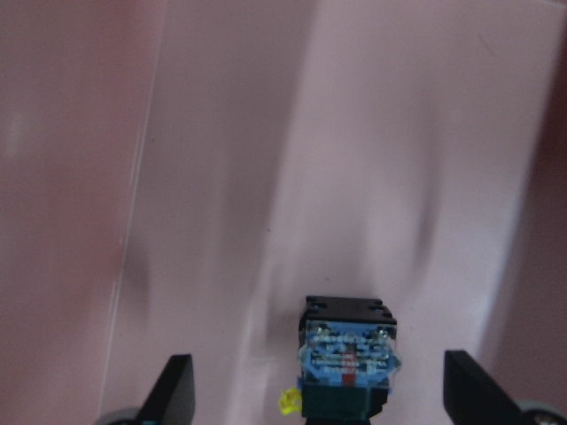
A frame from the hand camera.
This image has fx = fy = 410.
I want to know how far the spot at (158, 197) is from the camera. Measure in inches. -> approx. 6.8 in
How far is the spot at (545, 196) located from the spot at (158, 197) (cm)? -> approx. 15.9 cm
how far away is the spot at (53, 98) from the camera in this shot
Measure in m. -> approx. 0.119 m
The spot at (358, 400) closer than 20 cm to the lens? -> yep
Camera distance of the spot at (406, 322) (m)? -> approx. 0.176 m
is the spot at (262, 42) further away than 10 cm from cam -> yep
